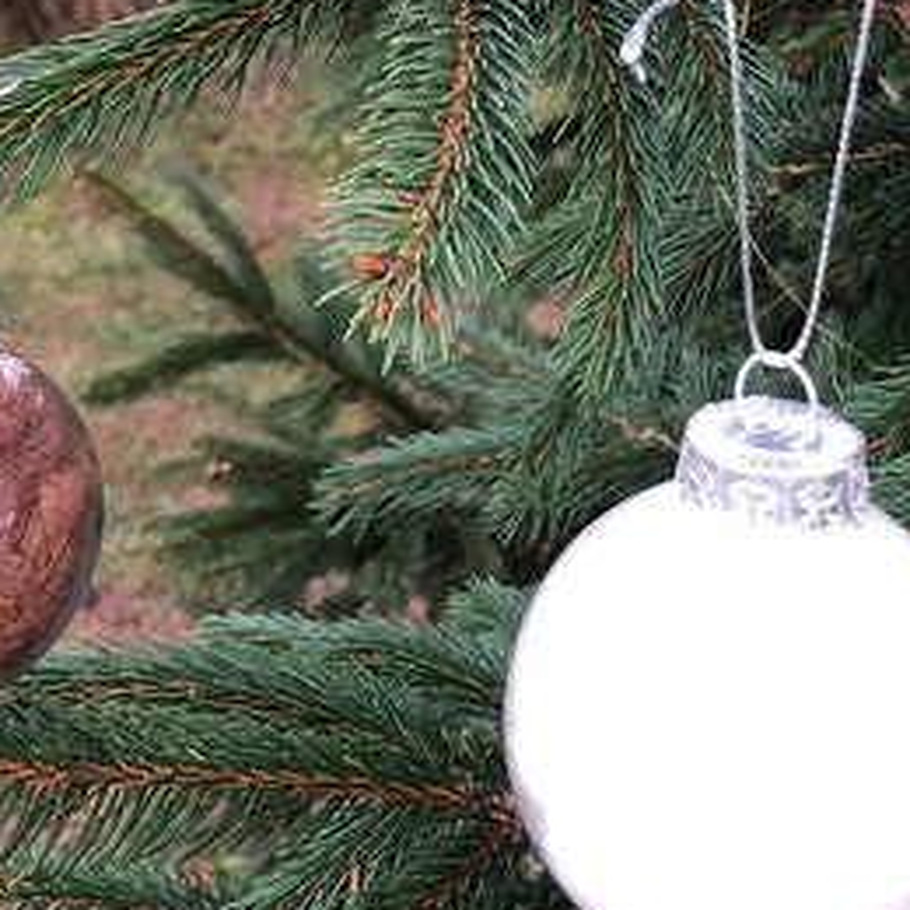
distance from the christmas ornament at pixel column 757, row 666 to the surface at column 838, row 628 is roughly 12 mm
The distance separating the silver ornament cap at pixel column 775, row 463 and the hanging ornament string at pixel column 733, row 71 is roughly 54 mm.
The christmas ornament at pixel column 757, row 666 has a depth from the camera of 439 mm.
Looking through the camera, the hanging ornament string at pixel column 733, row 71 is about 435 mm away.
Measured from the camera, the silver ornament cap at pixel column 775, row 463 is 444 mm away.
The distance from the surface at column 684, row 670 to the surface at column 572, row 656 is 19 mm.
